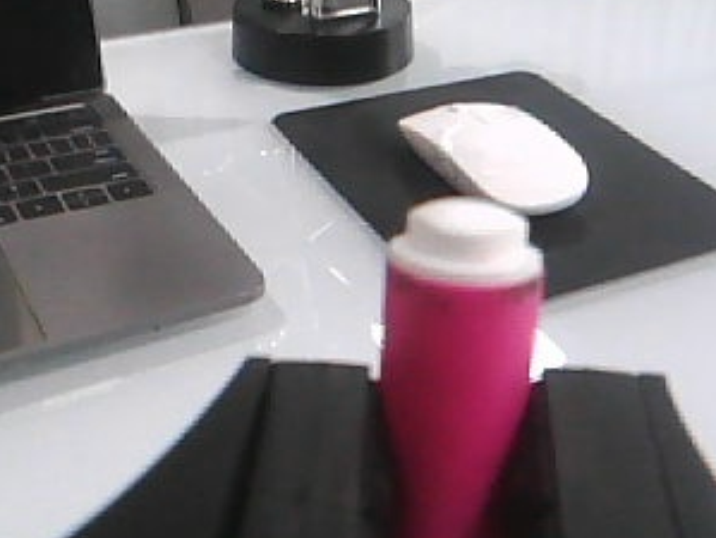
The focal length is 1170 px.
does the camera sit more than 140 cm from the point at (429,75) no
From the camera's viewpoint, is the point at (403,221) closer in than the point at (511,72)? yes
Find the depth of the point at (142,137). Roughly is fine. about 57 cm
At what distance from the camera does the point at (111,237) appear? Roughly is fine. about 49 cm
